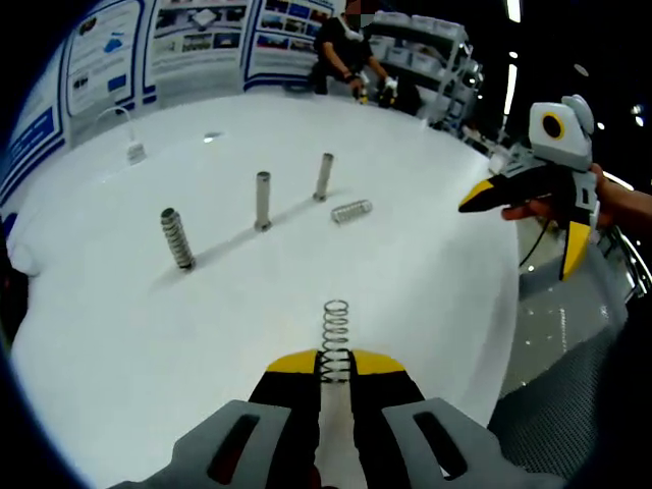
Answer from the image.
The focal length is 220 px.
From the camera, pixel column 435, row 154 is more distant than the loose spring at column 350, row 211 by 354 mm.
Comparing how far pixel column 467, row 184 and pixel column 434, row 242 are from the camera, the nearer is pixel column 434, row 242.
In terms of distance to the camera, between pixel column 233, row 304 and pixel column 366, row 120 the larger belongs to pixel column 366, row 120.
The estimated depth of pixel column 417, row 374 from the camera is 135 mm.
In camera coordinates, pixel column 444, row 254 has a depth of 241 mm.
